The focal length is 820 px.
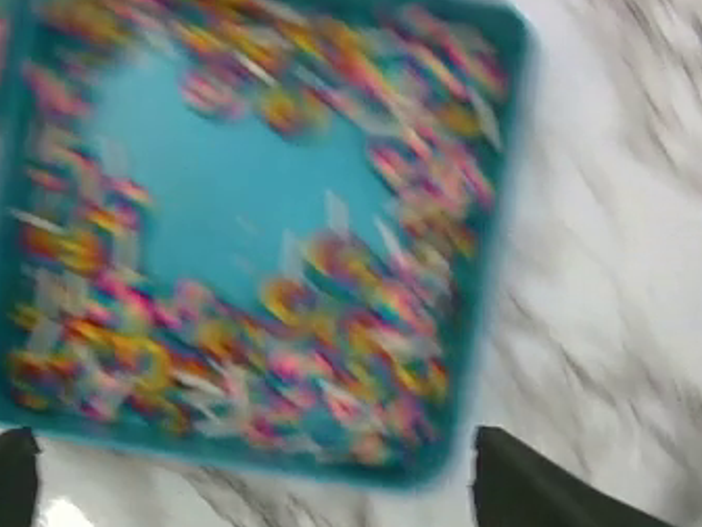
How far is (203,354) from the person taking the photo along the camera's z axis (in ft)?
1.078

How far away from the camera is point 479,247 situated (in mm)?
336

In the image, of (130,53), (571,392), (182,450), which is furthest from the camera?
(571,392)

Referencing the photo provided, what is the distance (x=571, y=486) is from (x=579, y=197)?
0.893ft

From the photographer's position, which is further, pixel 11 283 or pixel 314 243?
pixel 314 243

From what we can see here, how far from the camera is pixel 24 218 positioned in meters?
0.312

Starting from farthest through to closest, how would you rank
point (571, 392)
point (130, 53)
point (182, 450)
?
1. point (571, 392)
2. point (130, 53)
3. point (182, 450)

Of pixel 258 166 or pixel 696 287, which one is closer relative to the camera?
pixel 258 166

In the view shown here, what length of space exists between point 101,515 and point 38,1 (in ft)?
0.676

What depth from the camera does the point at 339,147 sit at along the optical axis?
35.0cm

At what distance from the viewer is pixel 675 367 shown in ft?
1.226

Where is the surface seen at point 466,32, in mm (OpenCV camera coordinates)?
(45, -89, 334)

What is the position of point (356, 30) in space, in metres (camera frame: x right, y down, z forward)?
(0.001, -0.093, 0.340)

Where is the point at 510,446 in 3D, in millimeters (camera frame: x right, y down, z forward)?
(25, 29, 131)

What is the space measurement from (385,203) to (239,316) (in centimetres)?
7.7

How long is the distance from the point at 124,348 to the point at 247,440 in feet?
0.204

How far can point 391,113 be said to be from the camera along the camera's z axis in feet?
1.115

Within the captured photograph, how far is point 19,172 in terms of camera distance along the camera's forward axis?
0.304 m

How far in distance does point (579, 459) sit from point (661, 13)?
0.197m

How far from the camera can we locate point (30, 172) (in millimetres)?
315

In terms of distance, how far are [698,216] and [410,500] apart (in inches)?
7.04

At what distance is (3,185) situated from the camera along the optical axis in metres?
0.291

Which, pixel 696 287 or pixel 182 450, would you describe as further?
pixel 696 287
